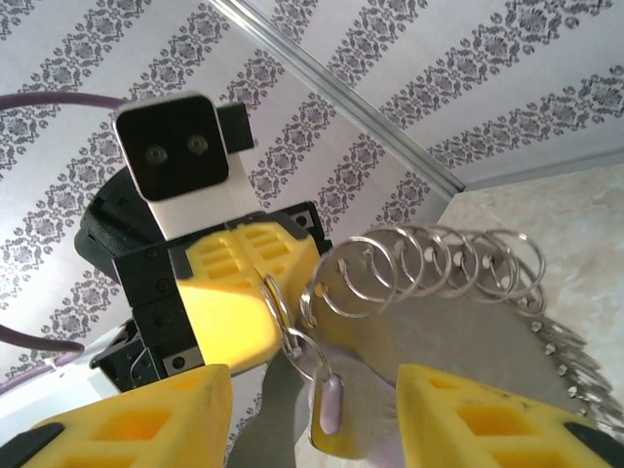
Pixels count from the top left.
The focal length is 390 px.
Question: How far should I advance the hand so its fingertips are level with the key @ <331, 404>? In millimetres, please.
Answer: 9

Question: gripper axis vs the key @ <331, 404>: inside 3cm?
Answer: yes

